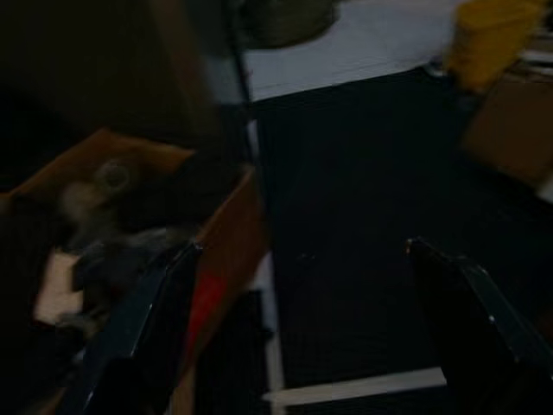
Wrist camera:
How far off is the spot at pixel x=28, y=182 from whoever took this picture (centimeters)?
53.7
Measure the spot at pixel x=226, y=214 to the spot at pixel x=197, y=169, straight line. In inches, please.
3.4
